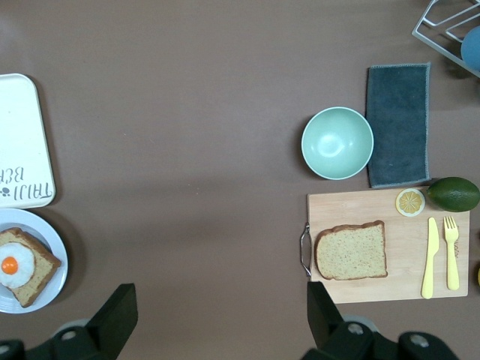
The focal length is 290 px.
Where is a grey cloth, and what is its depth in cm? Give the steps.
Pixel: (397, 88)
Edge pixels: (397, 65), (398, 185)
Size in pixels = sqrt((398 - 397)^2 + (185 - 65)^2) = 120 px
Physical size ≈ 23.8 cm
Depth = focal length * physical size / size in pixels = 290 * 23.8 / 120 = 57.5 cm
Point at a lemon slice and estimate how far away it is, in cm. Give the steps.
Pixel: (410, 200)
Edge pixels: (395, 202), (424, 202)
Size in pixels = 424 - 395 = 29 px
Physical size ≈ 5.9 cm
Depth = focal length * physical size / size in pixels = 290 * 5.9 / 29 = 59.0 cm
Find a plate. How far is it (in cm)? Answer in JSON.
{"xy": [12, 217], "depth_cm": 56.9}
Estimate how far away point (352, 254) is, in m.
0.589
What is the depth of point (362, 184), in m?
0.593
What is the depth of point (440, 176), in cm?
59.0
